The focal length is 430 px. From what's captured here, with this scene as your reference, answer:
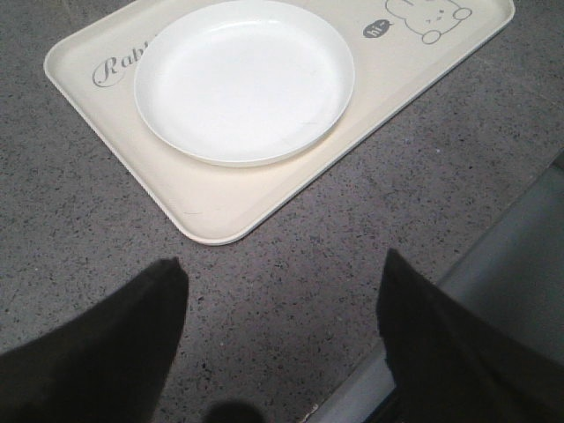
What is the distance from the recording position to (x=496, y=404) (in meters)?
0.067

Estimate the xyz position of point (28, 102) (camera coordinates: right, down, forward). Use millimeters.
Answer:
(-224, -79, 384)

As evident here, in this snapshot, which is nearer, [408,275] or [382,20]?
[408,275]

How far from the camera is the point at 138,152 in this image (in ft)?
1.147

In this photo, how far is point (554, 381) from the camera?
67 mm

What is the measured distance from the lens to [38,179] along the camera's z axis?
0.342m

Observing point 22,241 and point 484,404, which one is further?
point 22,241

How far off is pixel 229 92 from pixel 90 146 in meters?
0.123

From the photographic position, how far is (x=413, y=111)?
0.363m

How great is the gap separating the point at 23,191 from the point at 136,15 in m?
0.207

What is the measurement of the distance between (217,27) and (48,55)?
0.153m

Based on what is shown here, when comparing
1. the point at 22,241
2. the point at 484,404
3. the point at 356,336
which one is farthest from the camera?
the point at 22,241

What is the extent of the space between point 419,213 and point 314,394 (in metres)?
0.144

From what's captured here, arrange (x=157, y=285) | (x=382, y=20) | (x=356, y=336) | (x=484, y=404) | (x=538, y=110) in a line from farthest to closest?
(x=382, y=20) > (x=538, y=110) > (x=356, y=336) > (x=157, y=285) > (x=484, y=404)

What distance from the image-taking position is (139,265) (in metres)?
0.302

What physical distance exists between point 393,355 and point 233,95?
0.301 metres

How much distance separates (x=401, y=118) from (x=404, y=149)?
0.031 metres

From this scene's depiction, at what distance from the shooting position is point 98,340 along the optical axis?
0.075 m

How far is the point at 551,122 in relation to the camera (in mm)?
352

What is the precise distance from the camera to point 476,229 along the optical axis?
0.308 m

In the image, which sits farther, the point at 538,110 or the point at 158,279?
the point at 538,110

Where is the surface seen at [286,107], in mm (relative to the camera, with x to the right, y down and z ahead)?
(3, -71, 363)

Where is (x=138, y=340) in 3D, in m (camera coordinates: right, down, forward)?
(-0.030, 0.031, 0.089)
